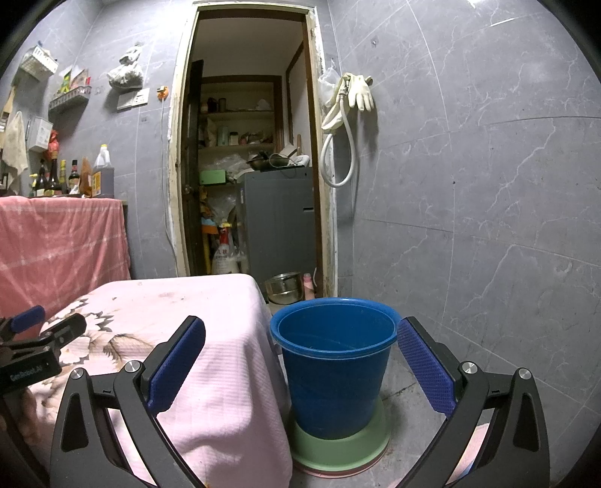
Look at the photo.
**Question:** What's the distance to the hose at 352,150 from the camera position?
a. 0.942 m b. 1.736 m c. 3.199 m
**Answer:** a.

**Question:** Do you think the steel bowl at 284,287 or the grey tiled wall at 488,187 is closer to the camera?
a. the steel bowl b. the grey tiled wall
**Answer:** b.

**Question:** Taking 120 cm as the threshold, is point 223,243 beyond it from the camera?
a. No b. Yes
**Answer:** b.

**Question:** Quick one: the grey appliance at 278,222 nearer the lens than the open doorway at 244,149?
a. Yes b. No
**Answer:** a.

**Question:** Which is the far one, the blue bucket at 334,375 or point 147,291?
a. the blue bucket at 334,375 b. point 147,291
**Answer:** b.

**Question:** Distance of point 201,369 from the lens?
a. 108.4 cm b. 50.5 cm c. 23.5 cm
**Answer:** c.

